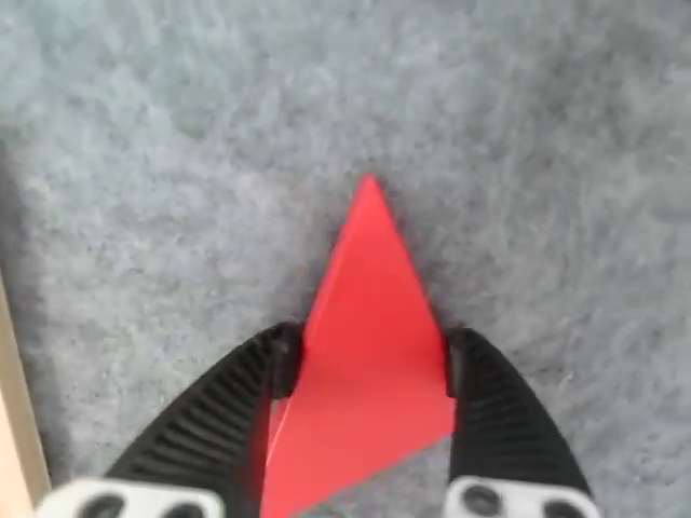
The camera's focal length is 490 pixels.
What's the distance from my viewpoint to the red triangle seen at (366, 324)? 11 cm
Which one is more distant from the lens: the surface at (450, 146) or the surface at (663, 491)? The surface at (663, 491)
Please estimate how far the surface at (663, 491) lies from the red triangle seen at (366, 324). 10 cm
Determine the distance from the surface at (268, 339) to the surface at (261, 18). 7 cm
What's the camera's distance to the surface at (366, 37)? 10 cm
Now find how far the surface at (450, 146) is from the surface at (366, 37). 3 cm
